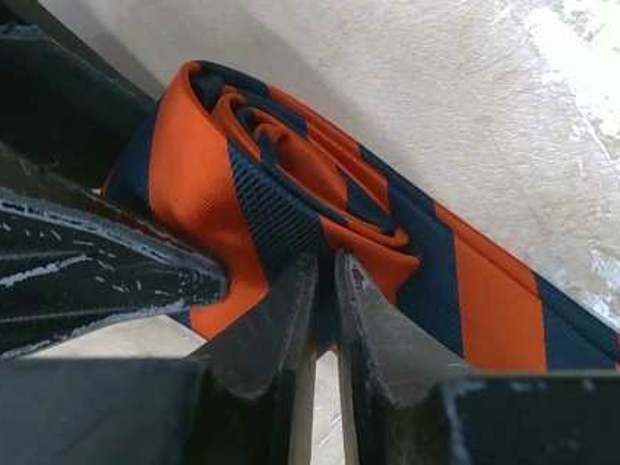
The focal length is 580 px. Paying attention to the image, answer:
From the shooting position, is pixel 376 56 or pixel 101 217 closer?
pixel 101 217

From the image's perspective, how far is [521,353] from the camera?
0.17 m

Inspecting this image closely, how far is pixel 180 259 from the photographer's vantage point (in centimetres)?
13.9

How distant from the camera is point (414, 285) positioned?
0.562 feet

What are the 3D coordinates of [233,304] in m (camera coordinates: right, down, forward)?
(-0.021, 0.019, 0.157)

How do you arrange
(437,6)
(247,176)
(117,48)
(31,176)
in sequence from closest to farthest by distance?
(31,176) → (247,176) → (437,6) → (117,48)

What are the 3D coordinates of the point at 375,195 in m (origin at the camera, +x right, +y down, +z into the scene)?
(0.019, -0.011, 0.170)

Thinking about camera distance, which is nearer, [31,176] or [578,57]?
[31,176]

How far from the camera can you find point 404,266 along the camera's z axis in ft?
0.53

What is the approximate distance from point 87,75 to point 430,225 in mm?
104

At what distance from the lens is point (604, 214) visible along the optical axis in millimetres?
160

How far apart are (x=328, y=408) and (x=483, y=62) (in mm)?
124

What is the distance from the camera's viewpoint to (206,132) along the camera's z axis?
0.14m

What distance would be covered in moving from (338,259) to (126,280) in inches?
2.01

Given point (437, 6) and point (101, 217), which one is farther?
point (437, 6)

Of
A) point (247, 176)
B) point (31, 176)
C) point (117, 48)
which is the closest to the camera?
point (31, 176)

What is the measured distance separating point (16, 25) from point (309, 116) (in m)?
0.08

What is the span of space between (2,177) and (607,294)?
0.16m

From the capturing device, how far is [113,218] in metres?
0.13

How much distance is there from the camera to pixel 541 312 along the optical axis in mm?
167

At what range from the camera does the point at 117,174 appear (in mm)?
151

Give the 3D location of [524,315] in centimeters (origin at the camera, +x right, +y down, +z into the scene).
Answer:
(6.3, 2.4, 16.8)

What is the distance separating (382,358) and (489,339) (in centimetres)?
9.9
